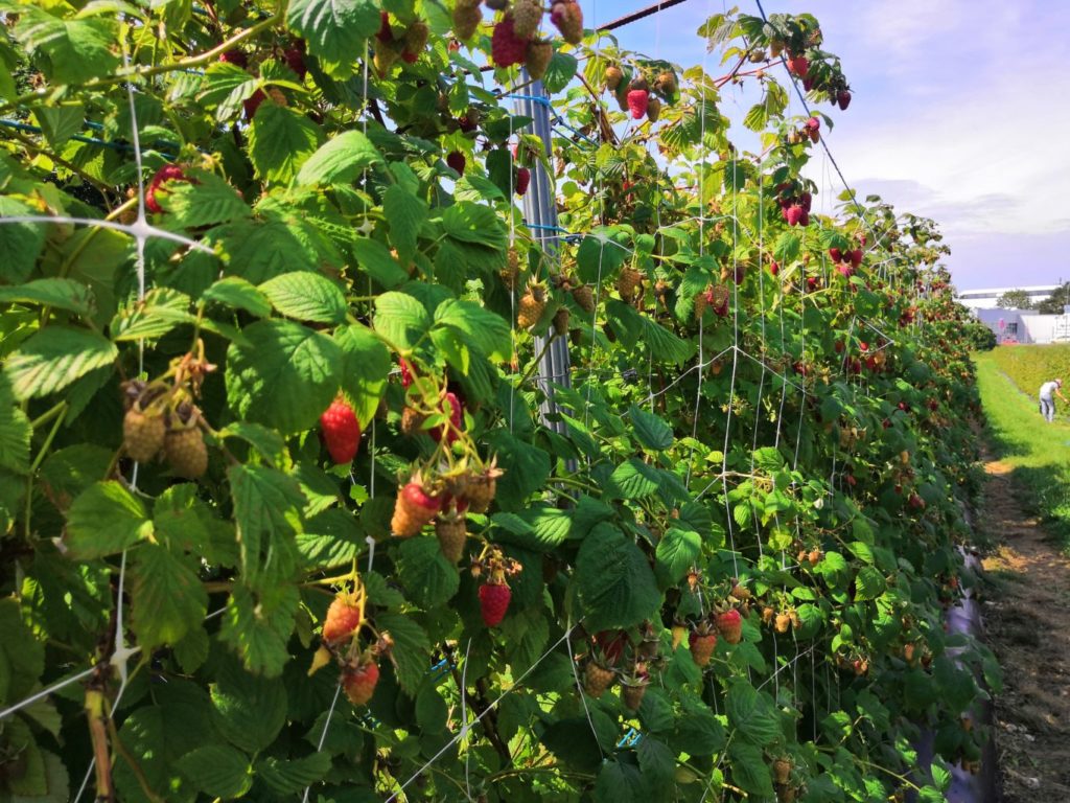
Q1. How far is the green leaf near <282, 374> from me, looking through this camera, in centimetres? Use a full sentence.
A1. The picture puts the green leaf near <282, 374> at a depth of 51.7cm.

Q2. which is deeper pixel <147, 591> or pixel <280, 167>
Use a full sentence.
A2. Out of pixel <147, 591> and pixel <280, 167>, the one further from the camera is pixel <280, 167>.

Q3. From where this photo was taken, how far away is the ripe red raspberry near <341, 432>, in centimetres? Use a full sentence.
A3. The ripe red raspberry near <341, 432> lies at roughly 55.0cm from the camera.

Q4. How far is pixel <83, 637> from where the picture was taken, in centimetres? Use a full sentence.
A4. The distance from the camera to pixel <83, 637> comes out to 56.0cm.

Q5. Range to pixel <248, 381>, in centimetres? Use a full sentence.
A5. Seen from the camera, pixel <248, 381> lies at a depth of 52.0cm.

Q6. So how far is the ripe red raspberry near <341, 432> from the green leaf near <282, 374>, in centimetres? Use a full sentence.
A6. The straight-line distance between the ripe red raspberry near <341, 432> and the green leaf near <282, 374> is 4.7cm.

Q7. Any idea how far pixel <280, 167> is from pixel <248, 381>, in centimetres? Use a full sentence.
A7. Pixel <280, 167> and pixel <248, 381> are 17.2cm apart.

